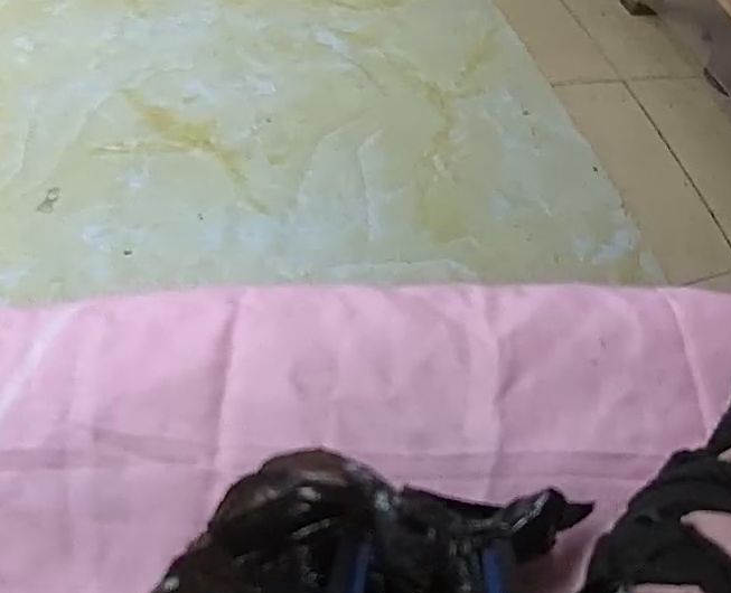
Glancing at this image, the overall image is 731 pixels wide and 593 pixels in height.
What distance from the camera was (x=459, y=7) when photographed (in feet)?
4.746

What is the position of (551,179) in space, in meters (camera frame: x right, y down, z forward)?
(0.332, -0.219, 1.214)

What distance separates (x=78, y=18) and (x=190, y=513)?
1.496 meters

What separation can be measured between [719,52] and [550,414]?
5.330 feet

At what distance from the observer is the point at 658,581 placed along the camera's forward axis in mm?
105

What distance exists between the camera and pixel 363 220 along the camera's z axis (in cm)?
112.7

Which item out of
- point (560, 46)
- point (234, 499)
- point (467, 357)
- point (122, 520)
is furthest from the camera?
point (560, 46)

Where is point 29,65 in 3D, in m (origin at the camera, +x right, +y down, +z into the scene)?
(-0.696, -0.500, 1.262)

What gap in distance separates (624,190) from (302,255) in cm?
60.9

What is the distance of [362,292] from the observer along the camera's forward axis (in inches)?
6.91

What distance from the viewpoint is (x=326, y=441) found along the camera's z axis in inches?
5.95

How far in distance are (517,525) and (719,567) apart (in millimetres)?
43

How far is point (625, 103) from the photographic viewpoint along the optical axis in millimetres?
1351

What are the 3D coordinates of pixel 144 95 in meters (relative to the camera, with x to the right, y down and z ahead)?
(-0.418, -0.390, 1.231)

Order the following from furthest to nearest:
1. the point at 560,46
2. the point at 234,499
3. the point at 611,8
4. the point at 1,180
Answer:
the point at 611,8
the point at 560,46
the point at 1,180
the point at 234,499

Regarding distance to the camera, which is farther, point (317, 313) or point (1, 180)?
point (1, 180)

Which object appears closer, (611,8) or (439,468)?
(439,468)

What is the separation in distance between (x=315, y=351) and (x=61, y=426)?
0.205 ft

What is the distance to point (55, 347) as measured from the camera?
0.516ft

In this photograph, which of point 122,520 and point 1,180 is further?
point 1,180

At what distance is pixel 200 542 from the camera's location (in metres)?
0.115

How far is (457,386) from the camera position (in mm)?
161

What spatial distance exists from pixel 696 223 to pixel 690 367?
3.871ft
